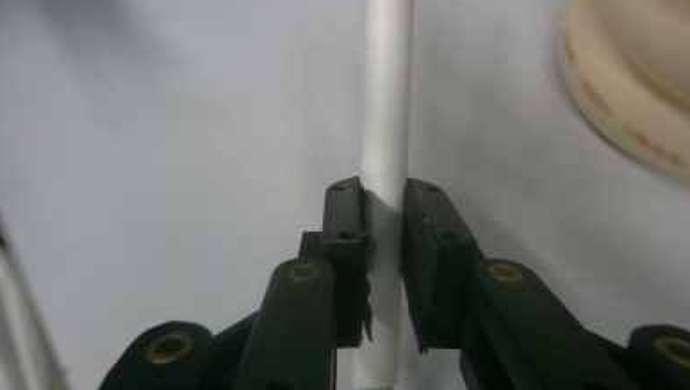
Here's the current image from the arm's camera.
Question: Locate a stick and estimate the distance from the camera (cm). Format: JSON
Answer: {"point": [386, 104], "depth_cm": 8}

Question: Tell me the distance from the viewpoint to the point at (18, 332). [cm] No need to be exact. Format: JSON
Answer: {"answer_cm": 17}

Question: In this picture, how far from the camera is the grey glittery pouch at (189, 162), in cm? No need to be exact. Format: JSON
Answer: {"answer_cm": null}

